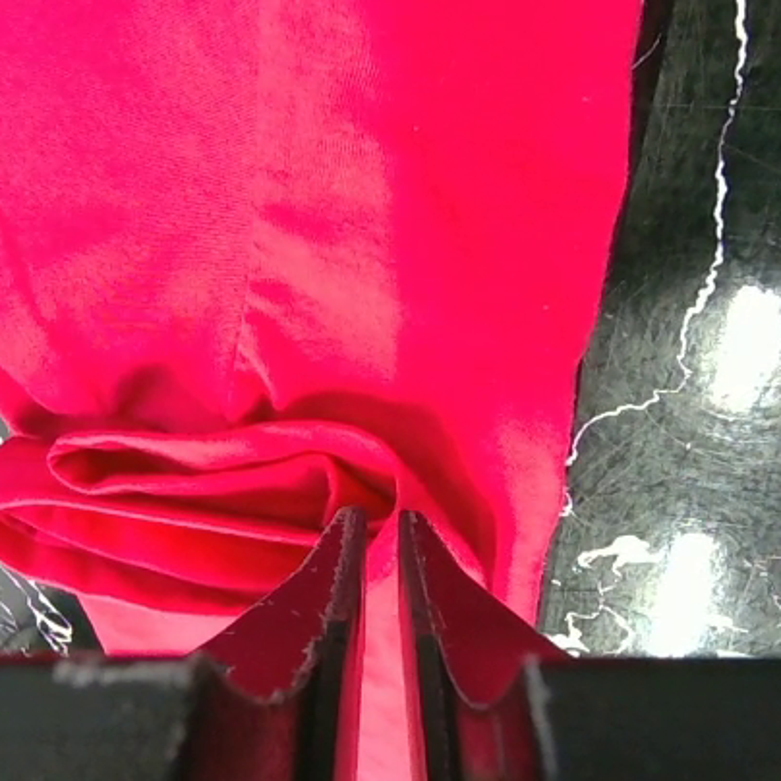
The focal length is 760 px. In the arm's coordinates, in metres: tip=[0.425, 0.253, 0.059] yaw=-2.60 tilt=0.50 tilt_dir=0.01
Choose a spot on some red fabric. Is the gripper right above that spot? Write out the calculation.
Red fabric: at (267, 215)
Going straight down, the gripper lands at: (443, 430)
Error right in the picture: about -0.040 m
Error up in the picture: about 0.045 m
Picture right, in the arm's axes = (cos(yaw), sin(yaw)) = (cos(-2.60), sin(-2.60)) = (-0.857, -0.516)
Picture up, in the arm's axes = (-sin(yaw), cos(yaw)) = (0.516, -0.857)
Move = error right * picture right + error up * picture up = -0.040 * (-0.857, -0.516) + 0.045 * (0.516, -0.857) = (0.057, -0.018) m
Goal = tip + move = (0.425, 0.253) + (0.057, -0.018) = (0.482, 0.235) m
Distance to move = sqrt(0.057^2 + (-0.018)^2) = 0.060 m
Lined up (within 0.02 m)? 0.060 >= 0.02, so no
